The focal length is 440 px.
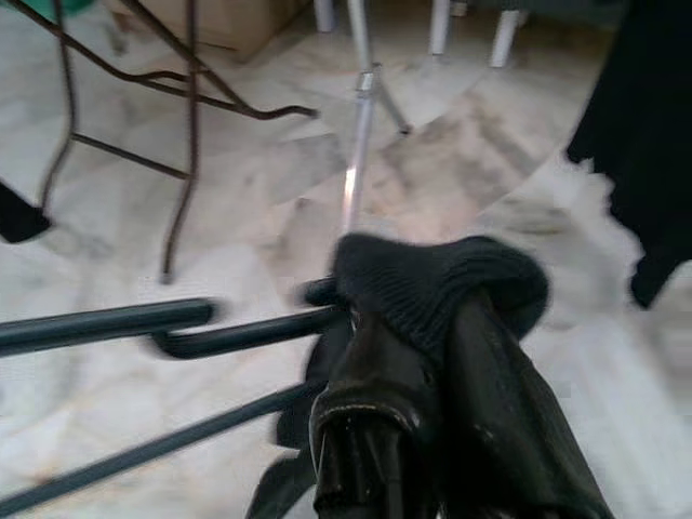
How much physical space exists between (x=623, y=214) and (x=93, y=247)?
1.143 metres

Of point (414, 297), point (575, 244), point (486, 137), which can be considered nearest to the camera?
point (414, 297)

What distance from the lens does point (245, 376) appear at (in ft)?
2.762

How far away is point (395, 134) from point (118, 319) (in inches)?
45.04

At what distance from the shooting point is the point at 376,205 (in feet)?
3.412

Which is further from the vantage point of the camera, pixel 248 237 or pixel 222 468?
pixel 248 237

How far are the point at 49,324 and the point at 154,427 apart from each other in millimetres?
824

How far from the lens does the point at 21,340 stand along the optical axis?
9.8 centimetres

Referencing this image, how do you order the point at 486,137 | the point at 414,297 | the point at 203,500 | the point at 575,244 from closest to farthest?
the point at 414,297 < the point at 203,500 < the point at 575,244 < the point at 486,137

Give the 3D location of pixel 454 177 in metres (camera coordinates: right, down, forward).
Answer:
(0.266, -0.192, 1.075)

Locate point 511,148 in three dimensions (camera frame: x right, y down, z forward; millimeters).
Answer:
(425, -276, 1121)

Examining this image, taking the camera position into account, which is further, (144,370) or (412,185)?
(412,185)

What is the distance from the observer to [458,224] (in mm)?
991

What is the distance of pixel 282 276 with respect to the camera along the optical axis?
0.949 metres

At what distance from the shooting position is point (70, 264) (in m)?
1.010

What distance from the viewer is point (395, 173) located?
109.7 centimetres

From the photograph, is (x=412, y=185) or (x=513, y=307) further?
(x=412, y=185)

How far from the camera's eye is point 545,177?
105.4cm

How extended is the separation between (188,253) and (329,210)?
339 mm

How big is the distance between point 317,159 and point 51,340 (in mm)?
1077

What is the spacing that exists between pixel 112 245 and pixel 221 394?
47.2 cm

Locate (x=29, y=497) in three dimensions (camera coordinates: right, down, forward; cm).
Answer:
(-10.9, 8.3, 15.0)

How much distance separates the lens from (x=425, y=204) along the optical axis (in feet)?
3.385
